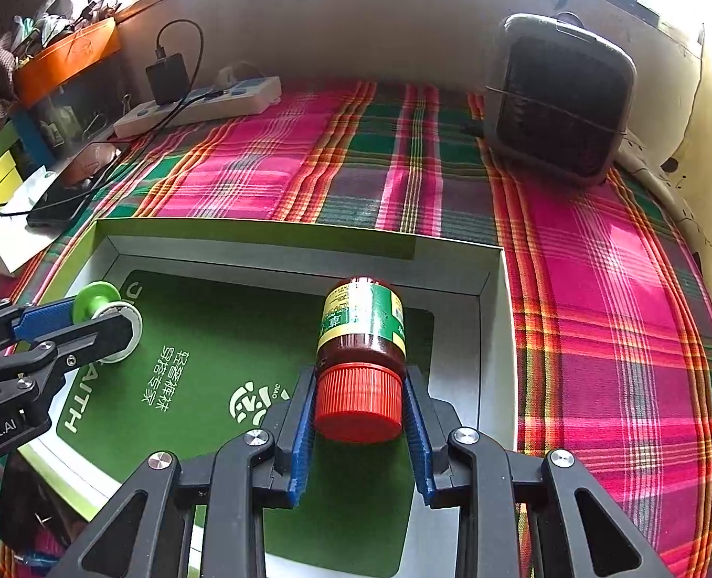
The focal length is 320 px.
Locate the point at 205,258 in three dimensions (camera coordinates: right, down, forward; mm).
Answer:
(-84, -17, 167)

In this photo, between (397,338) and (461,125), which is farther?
(461,125)

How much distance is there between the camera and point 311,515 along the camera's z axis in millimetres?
99

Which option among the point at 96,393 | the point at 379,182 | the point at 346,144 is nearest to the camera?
the point at 96,393

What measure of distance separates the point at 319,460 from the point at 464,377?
0.070m

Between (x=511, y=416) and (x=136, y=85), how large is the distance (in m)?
0.724

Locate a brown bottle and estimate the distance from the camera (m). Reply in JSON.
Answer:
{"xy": [362, 322], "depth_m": 0.107}

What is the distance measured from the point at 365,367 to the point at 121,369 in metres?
0.135

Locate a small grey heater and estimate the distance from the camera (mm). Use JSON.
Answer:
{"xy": [559, 100], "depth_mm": 174}

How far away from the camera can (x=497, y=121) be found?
21.4 centimetres

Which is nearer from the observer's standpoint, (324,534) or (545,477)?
(545,477)

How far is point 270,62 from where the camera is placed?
1.233ft

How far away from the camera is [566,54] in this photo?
0.146m

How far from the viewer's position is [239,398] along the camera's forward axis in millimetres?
129

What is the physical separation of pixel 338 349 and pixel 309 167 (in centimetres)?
17.7

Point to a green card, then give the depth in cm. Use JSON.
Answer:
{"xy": [233, 342], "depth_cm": 14.5}

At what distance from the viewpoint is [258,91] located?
0.307 m

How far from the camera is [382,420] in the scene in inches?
3.61

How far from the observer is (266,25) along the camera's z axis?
33.0 centimetres

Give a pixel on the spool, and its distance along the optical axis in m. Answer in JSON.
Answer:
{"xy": [105, 308], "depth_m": 0.123}

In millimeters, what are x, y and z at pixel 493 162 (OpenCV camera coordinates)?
(115, -106, 238)
